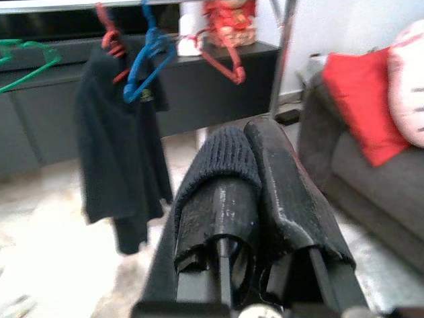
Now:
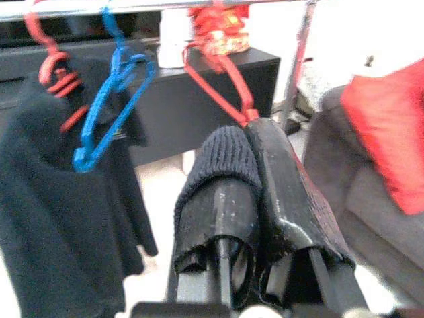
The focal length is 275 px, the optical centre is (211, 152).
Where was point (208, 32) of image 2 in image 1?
[220, 28]
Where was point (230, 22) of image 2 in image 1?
[238, 19]
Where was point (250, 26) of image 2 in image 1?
[256, 23]
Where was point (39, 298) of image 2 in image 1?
[97, 189]
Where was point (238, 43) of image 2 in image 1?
[245, 37]
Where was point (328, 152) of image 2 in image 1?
[317, 124]
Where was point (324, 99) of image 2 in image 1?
[313, 78]
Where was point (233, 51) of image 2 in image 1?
[241, 44]
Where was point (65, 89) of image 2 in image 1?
[117, 54]
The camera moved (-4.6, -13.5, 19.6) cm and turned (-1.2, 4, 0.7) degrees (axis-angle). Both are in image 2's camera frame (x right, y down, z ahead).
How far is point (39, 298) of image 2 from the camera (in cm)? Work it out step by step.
In image 1: (97, 189)
Lens distortion: small
Corrected for the turn = (97, 189) rotated by (1.2, -4, -0.7) degrees = (75, 186)
Parallax in y = 186 - 298 = -112 px
Pixels from centre = 186 - 152 = 34 px
Depth = (focal length * move down - pixels from centre * move ahead) / parallax = (275 * (-13.5) - 34 * 19.6) / (-112) = (-3712.5 - 666.4) / (-112) = -4378.9 / (-112) = 39.1 cm
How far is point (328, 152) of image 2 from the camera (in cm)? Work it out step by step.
In image 1: (317, 124)
Lens distortion: small
Corrected for the turn = (317, 124) rotated by (1.2, -4, -0.7) degrees = (295, 118)
Parallax in y = 118 - 152 = -34 px
Pixels from centre = 118 - 152 = -34 px
Depth = (focal length * move down - pixels from centre * move ahead) / parallax = (275 * (-13.5) - (-34) * 19.6) / (-34) = (-3712.5 - (-666.4)) / (-34) = -3046.1 / (-34) = 89.6 cm
